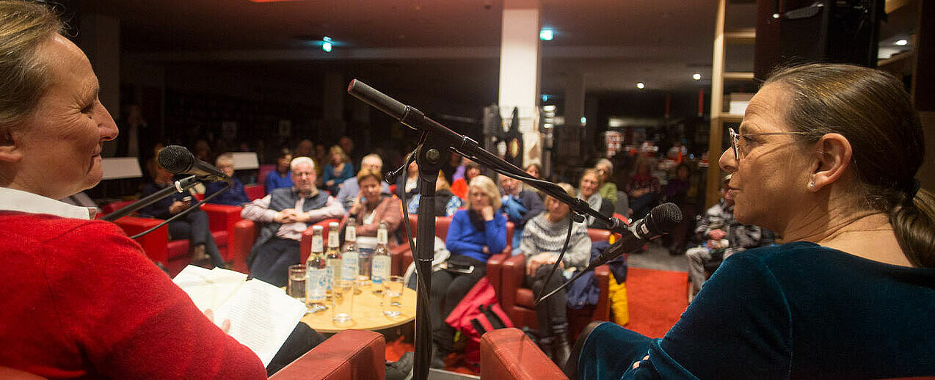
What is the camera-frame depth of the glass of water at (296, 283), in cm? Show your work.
Opposite edges: (297, 264), (296, 299)
Real size across the line of sight ≈ 16.6 cm
Size in the image = √((297 − 296)² + (299 − 264)²) = 35 px
Focal length ≈ 540 px
Depth = focal length × real size ÷ size in the image = 540 × 16.6 ÷ 35 = 256.1 cm
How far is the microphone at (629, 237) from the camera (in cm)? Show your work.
Opposite edges: (585, 268), (682, 213)
Real size across the line of sight ≈ 23.8 cm
Size in the image = √((682 − 585)² + (268 − 213)²) = 112 px
Depth = focal length × real size ÷ size in the image = 540 × 23.8 ÷ 112 = 114.8 cm
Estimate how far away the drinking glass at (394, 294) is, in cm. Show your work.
Opposite edges: (395, 276), (391, 318)
Real size across the line of sight ≈ 20.7 cm
Size in the image = √((395 − 391)² + (318 − 276)²) = 42 px
Depth = focal length × real size ÷ size in the image = 540 × 20.7 ÷ 42 = 266.1 cm
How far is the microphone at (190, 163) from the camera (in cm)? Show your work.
Opposite edges: (160, 165), (230, 176)
Real size across the line of sight ≈ 16.6 cm
Size in the image = √((230 − 160)² + (176 − 165)²) = 71 px
Depth = focal length × real size ÷ size in the image = 540 × 16.6 ÷ 71 = 126.3 cm
